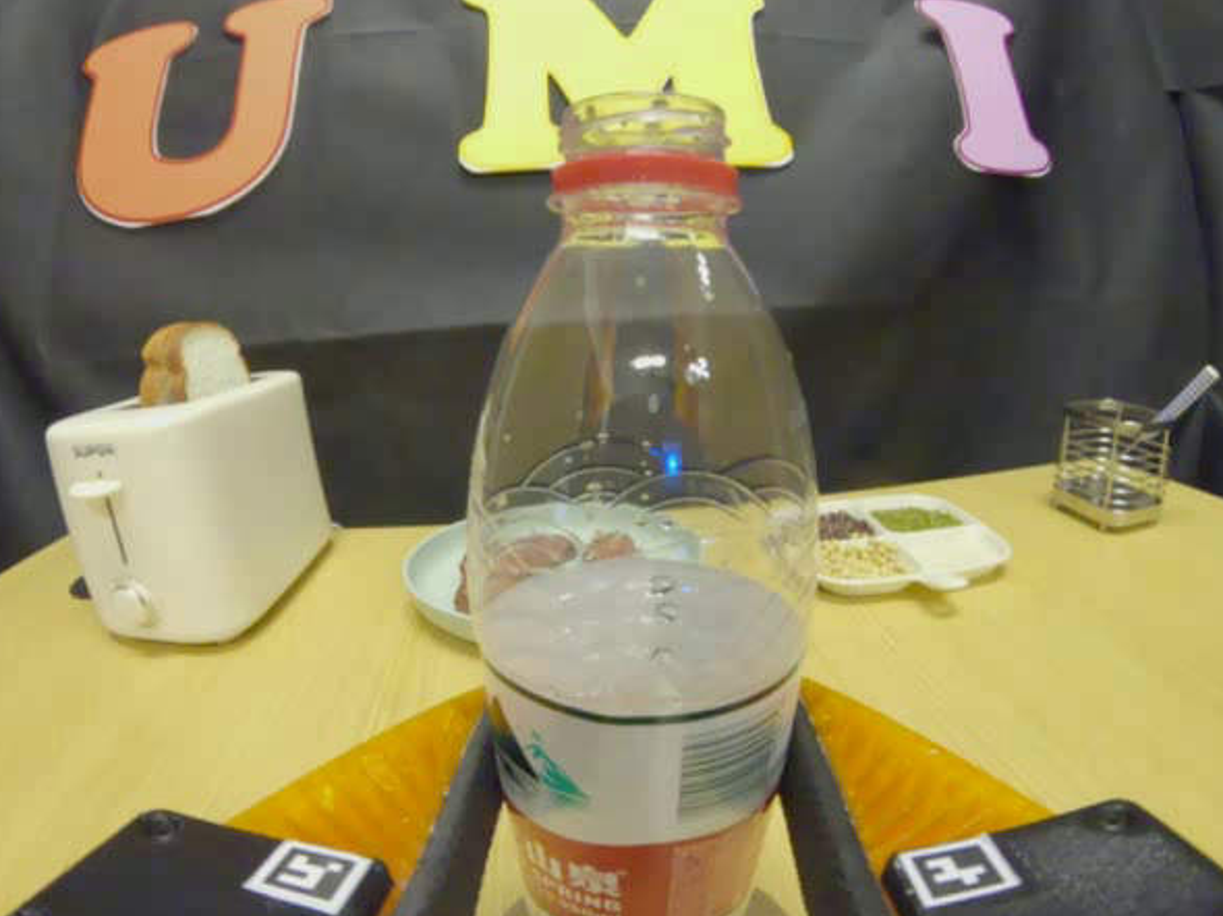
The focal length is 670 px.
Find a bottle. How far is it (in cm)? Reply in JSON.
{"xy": [639, 573], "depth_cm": 9.2}
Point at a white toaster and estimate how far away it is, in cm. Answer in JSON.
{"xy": [187, 479], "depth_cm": 31.4}
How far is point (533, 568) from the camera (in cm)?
9.6
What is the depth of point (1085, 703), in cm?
23.7
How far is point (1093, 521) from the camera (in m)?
0.462
